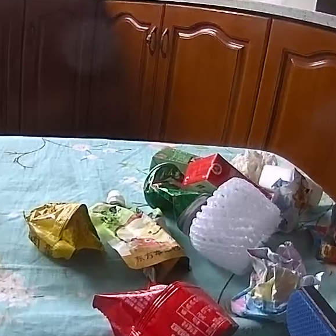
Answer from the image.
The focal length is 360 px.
Depth estimate for the spot at pixel 48,99, please. Round it. 1.6 meters
camera to the glossy red foil packet at pixel 170,334 distance pls
Round it. 0.2 meters
Which one's further back, the spot at pixel 208,23 or the spot at pixel 41,39? the spot at pixel 41,39
Using depth, how far is the spot at pixel 18,63 from the glossy red foil packet at pixel 170,334? Round it. 1.5 meters
